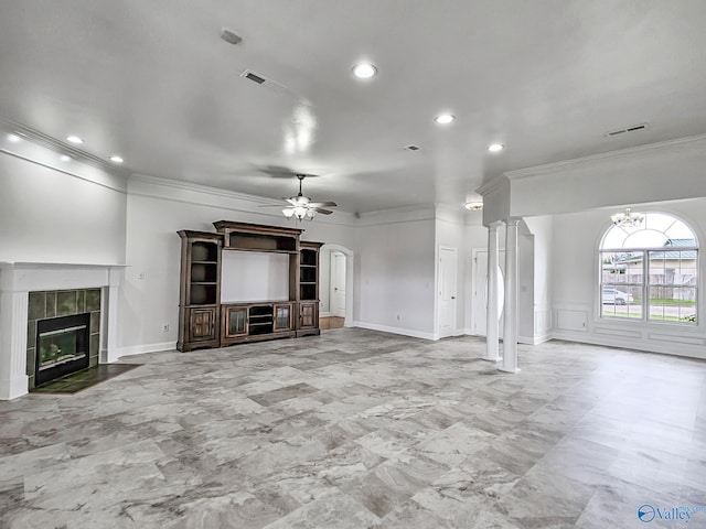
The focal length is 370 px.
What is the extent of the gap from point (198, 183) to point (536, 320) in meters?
7.23

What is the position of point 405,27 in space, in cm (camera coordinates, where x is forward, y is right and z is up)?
(230, 32, 147)

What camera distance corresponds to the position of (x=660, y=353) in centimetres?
701

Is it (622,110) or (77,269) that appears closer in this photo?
(622,110)

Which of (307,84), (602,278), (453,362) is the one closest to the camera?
(307,84)

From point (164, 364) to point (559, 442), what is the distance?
5.26m

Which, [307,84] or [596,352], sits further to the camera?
[596,352]

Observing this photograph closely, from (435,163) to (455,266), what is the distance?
4169mm

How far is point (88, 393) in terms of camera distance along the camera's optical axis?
4.35m

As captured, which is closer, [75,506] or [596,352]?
[75,506]

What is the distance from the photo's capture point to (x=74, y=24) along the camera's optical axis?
2.36m

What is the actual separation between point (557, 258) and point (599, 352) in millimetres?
2261

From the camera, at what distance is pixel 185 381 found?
4.82m

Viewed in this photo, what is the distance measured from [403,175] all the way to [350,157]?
123 cm

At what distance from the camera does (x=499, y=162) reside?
4988 mm

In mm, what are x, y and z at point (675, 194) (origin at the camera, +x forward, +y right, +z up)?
(4102, 3545, 770)

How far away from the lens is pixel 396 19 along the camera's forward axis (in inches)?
87.9

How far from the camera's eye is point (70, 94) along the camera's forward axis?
334 cm

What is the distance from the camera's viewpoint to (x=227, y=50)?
259 cm

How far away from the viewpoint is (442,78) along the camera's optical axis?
9.55 ft

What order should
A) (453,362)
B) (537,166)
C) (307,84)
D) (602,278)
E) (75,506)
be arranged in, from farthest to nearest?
(602,278)
(453,362)
(537,166)
(307,84)
(75,506)

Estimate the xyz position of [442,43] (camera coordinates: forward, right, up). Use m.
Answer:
(2.46, 0.59, 1.46)

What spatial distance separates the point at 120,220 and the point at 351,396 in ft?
15.5
